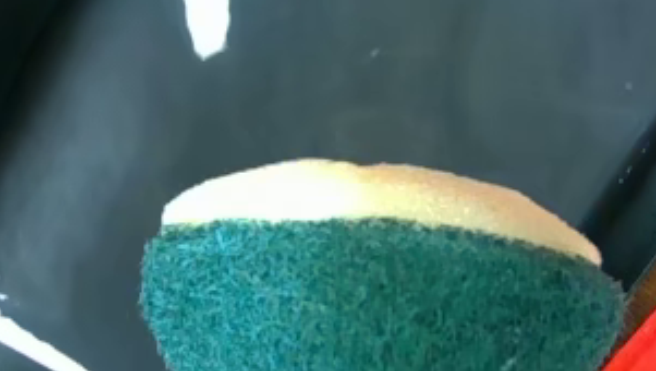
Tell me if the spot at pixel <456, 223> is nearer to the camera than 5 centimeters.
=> no
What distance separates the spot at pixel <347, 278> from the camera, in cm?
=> 7 centimeters
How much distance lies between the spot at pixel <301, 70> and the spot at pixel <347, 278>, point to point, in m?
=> 0.16 meters
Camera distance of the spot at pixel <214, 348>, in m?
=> 0.07 meters
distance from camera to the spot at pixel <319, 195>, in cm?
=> 7 centimeters
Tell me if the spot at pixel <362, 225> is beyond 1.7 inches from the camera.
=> yes
